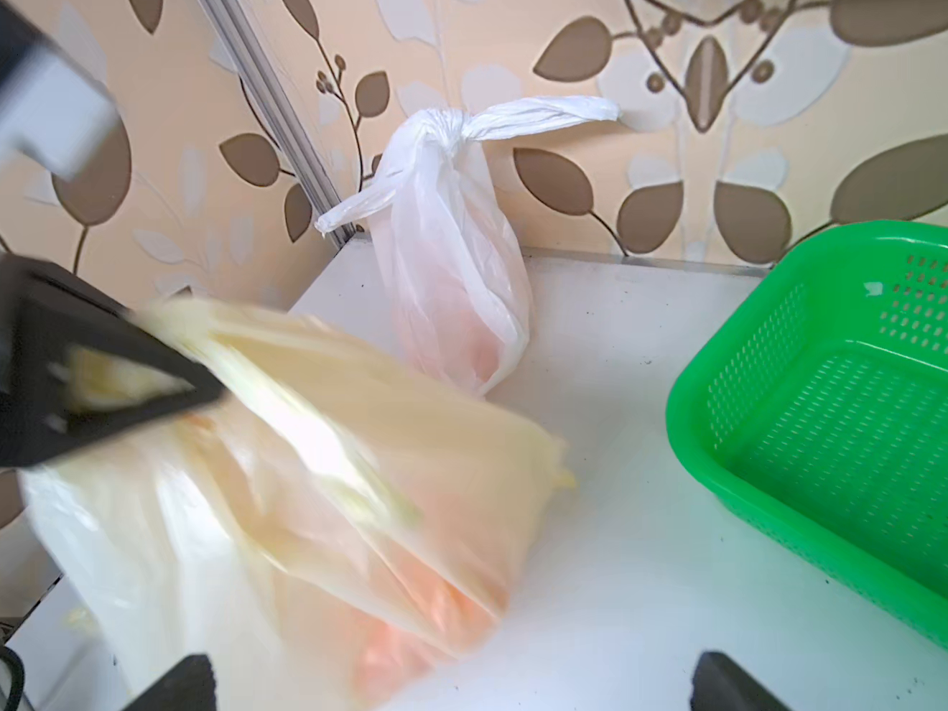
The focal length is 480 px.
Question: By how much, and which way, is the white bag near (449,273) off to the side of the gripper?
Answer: left: 0.2 cm

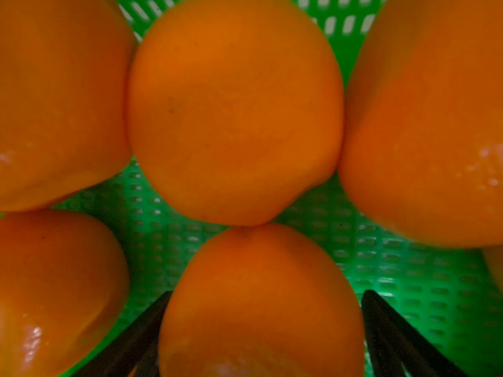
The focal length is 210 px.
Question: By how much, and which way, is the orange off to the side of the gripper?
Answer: left: 0.9 cm

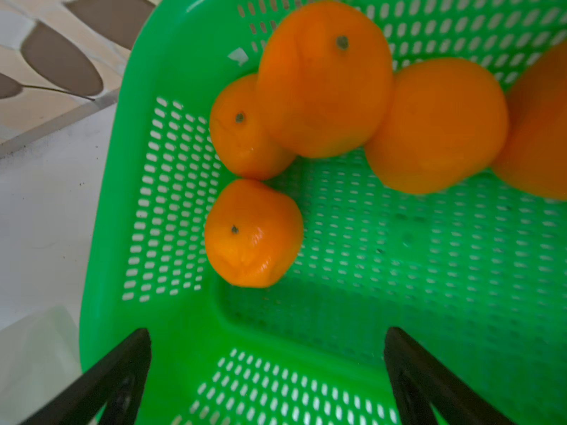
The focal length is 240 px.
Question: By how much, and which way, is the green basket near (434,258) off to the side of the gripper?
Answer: right: 12.0 cm

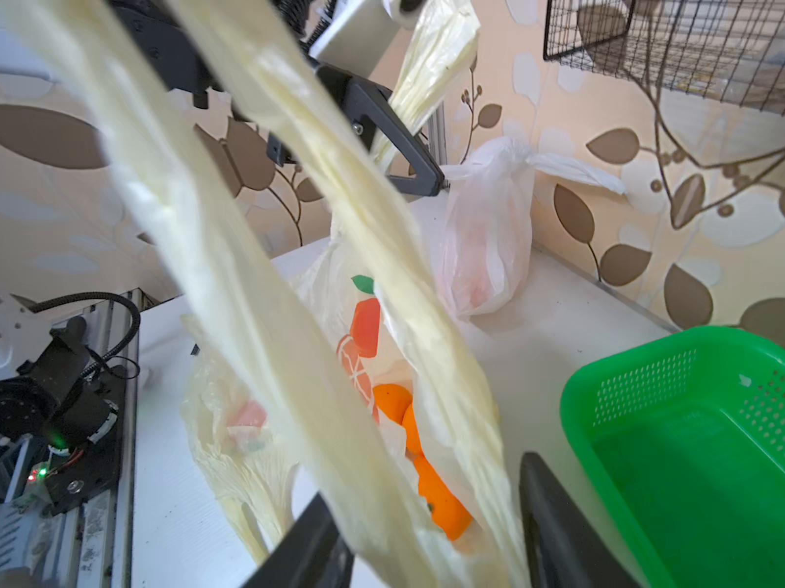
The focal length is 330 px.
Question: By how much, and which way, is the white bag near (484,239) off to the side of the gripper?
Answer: right: 6.5 cm

